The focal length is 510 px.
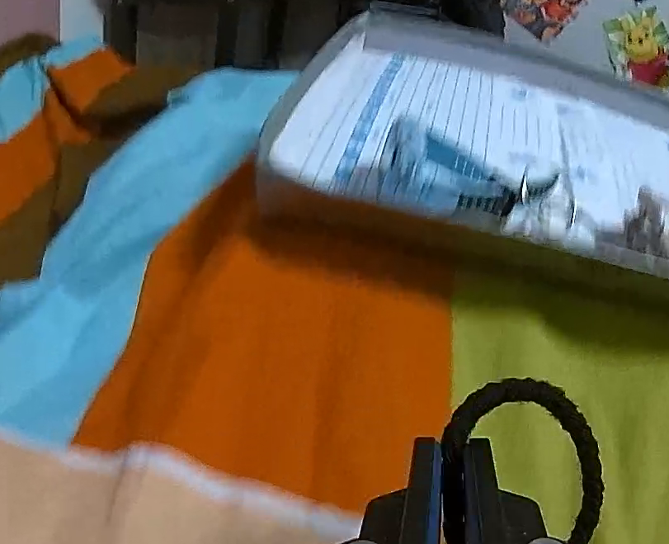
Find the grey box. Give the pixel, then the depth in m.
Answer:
(515,231), 0.225 m

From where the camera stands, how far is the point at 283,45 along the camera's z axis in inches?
81.98

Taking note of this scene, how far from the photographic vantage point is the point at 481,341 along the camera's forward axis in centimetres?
24.0

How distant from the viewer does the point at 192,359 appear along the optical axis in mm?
226

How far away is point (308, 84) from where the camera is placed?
32.7cm

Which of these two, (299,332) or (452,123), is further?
(452,123)

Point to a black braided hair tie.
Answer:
(564, 417)

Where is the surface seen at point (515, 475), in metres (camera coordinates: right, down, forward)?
(0.078, 0.091, 0.202)

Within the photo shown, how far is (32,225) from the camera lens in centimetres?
45.6

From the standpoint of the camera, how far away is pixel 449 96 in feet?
1.19

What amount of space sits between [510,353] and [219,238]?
0.547 feet

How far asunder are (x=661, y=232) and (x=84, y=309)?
0.34m

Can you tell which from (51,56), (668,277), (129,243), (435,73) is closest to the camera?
(668,277)

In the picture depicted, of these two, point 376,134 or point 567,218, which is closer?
point 567,218

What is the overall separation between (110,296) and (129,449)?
122 millimetres

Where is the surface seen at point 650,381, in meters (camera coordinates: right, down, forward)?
(0.171, 0.059, 0.235)

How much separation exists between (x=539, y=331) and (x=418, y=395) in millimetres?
76

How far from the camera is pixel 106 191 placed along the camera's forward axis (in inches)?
14.46

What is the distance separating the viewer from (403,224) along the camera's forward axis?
0.24 m
